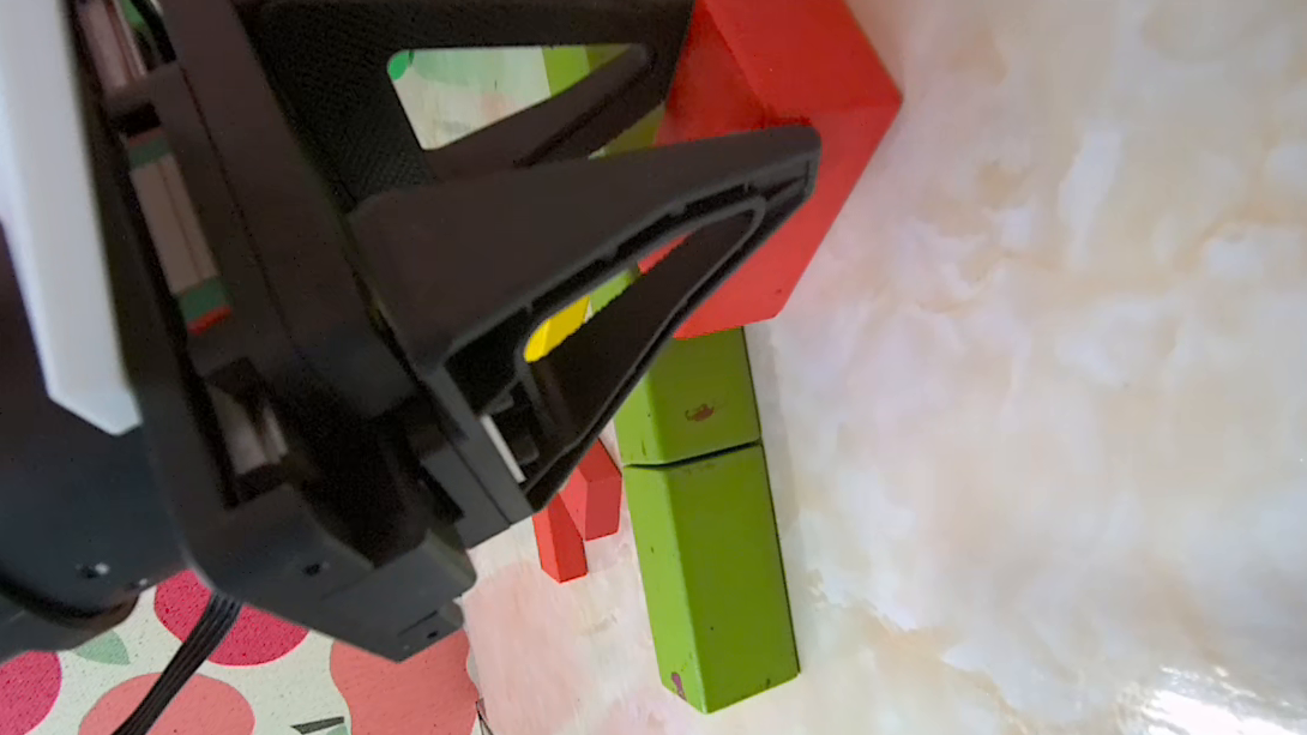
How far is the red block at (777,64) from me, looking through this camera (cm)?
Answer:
Depth: 13.7 centimeters.
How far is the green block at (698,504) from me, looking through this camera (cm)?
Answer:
Depth: 20.3 centimeters.
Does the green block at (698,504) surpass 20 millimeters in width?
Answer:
Yes
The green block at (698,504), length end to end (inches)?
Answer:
About 2.3 inches, I think.
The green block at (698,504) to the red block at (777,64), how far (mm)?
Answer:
About 98 millimeters apart.
